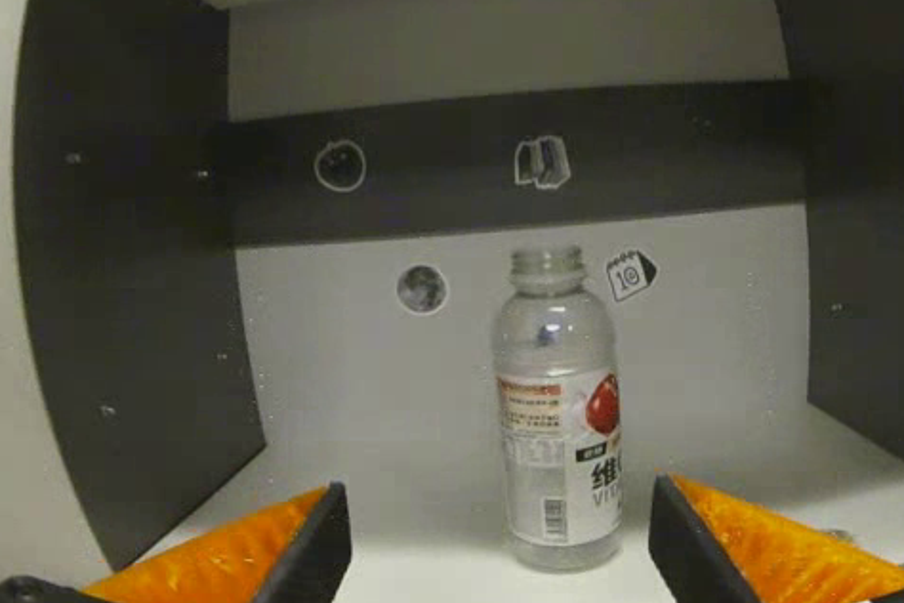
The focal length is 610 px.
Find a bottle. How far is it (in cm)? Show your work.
Location: (555, 376)
Opposite edges: (499, 413), (619, 404)
Apparent size = √((619 - 499)² + (413 - 404)²) = 120 px
True size ≈ 5.7 cm
Distance from the camera = focal length · true size / apparent size = 610 · 5.7 / 120 = 29.0 cm
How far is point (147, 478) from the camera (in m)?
0.281
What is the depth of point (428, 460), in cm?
44.3
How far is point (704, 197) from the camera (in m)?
0.460
